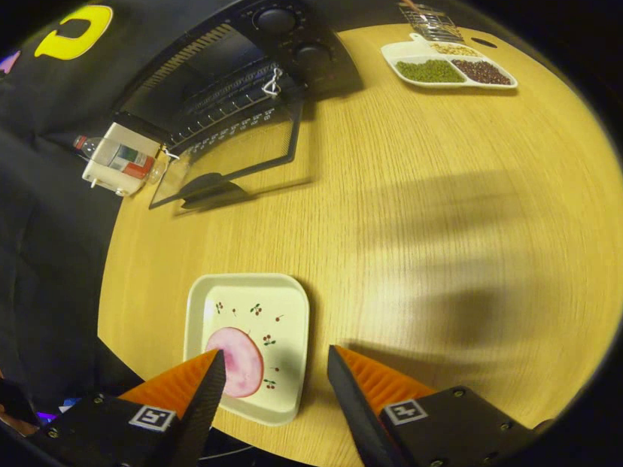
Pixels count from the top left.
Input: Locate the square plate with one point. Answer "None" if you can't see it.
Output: (x=287, y=322)
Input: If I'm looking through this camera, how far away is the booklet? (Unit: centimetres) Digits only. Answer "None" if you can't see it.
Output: None
